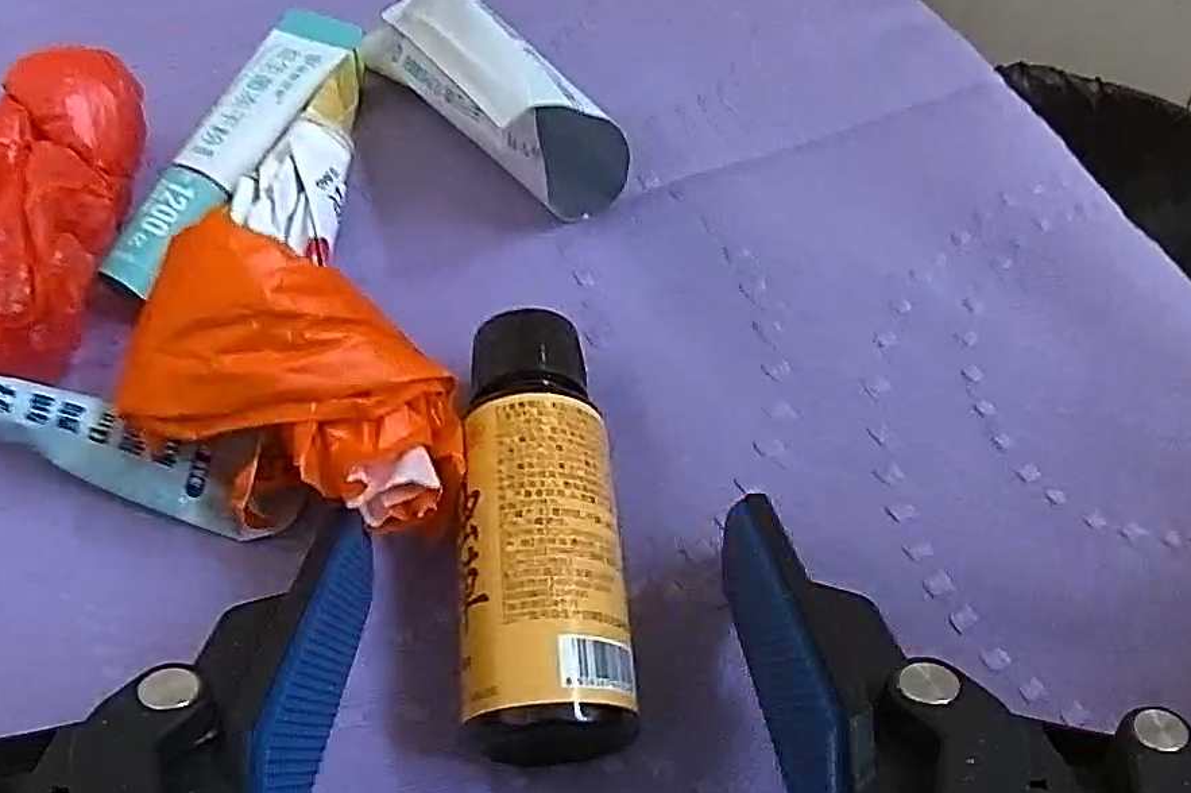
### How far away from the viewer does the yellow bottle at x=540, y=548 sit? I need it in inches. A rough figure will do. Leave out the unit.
4

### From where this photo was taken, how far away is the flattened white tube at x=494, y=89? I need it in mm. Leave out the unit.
159

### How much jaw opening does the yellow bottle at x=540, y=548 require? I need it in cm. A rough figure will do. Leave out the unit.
2

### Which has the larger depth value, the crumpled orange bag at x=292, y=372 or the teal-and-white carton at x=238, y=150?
teal-and-white carton

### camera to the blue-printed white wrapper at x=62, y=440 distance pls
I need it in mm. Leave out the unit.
127

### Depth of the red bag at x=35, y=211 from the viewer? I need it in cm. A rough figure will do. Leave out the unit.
14

